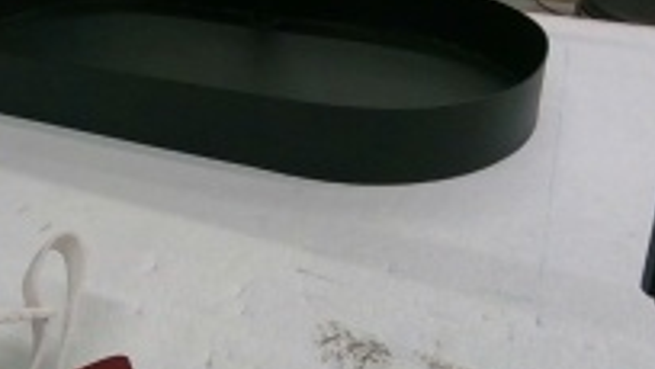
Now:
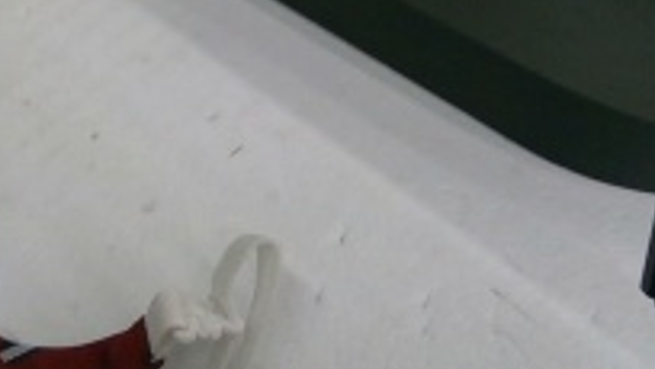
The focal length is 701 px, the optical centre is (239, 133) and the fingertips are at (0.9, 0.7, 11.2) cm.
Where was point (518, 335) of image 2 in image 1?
[327, 295]
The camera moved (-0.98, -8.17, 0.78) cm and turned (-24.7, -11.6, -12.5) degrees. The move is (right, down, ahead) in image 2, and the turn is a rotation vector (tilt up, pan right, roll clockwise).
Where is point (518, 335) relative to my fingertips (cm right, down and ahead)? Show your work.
Same point in image 1: (327, 295)
Lens distortion: small
Corrected for the turn = (327, 295) rotated by (24.7, 11.6, 12.5) degrees = (471, 22)
Disparity in y = 22 - 335 = -313 px
Pixels from centre = 22 - 133 = -111 px
Depth = (focal length * move down - pixels from centre * move ahead) / disparity = (701 * (-8.17) - (-111) * 0.78) / (-313) = (-5727.17 - (-86.58)) / (-313) = -5640.59 / (-313) = 18.0 cm
Right of the camera = (x - centre x) * depth / focal length = (518 - 239) * 18.0 / 701 = 7.2 cm
Down from the camera = (y - centre y) * depth / focal length = (335 - 133) * 18.0 / 701 = 5.2 cm
From the fingertips = (right, down, depth) - fingertips = (7.2, 5.2, 18.0) - (0.9, 0.7, 11.2) = (6.3, 4.5, 6.8) cm
Is that point where the fingertips would close? no
